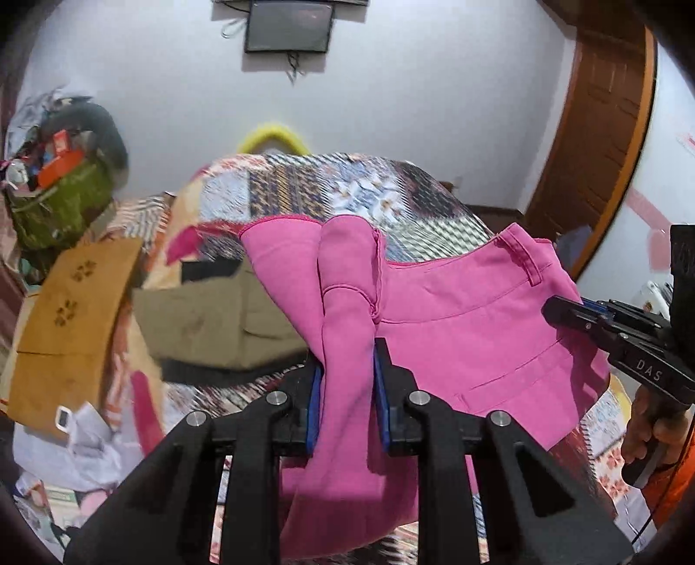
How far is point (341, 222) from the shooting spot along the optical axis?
0.447 feet

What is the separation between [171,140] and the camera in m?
1.02

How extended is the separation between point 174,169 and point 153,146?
19.4 cm

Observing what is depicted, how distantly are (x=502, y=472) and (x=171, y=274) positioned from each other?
0.53 m

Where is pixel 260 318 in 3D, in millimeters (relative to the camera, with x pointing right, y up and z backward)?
(-126, -56, -367)

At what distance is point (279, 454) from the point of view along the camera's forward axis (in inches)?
2.53

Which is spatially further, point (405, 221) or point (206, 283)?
point (405, 221)

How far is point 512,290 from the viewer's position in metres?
0.17

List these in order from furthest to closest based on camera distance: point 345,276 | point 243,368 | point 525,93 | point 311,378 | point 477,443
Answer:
point 525,93 → point 243,368 → point 345,276 → point 311,378 → point 477,443

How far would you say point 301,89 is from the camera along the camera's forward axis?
3.523 ft

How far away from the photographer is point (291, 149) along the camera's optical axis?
4.169 feet

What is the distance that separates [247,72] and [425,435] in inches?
56.84

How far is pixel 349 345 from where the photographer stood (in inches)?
4.01

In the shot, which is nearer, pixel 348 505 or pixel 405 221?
pixel 348 505

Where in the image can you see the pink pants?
(469,330)

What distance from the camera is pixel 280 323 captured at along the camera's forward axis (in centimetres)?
36.0

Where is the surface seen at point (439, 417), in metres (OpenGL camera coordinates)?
(0.026, -0.039, -0.066)

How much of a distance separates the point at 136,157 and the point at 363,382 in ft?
5.30
